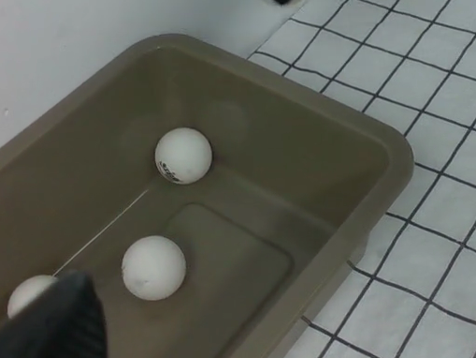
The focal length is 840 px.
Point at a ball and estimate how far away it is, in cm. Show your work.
Pixel: (154, 259)
Edge pixels: (153, 236), (153, 300)
Span in pixels = 300 − 236 = 64 px
Actual span ≈ 3.9 cm
Distance from the camera = focal length × actual span ÷ span in pixels = 840 × 3.9 ÷ 64 = 51.2 cm
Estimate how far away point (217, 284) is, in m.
0.55
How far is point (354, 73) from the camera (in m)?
0.68
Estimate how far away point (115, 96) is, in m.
0.57
